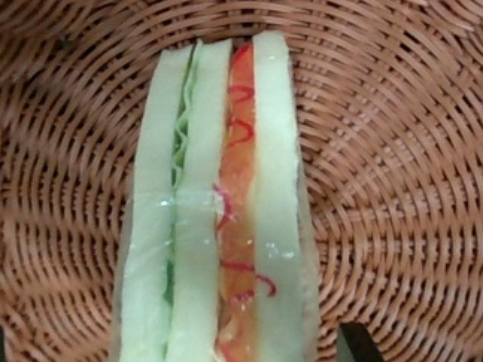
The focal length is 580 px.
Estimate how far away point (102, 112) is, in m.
0.227
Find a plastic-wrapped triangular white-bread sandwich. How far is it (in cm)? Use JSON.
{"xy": [215, 297], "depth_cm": 15.1}
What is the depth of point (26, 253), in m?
0.243
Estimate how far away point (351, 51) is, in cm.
21.6
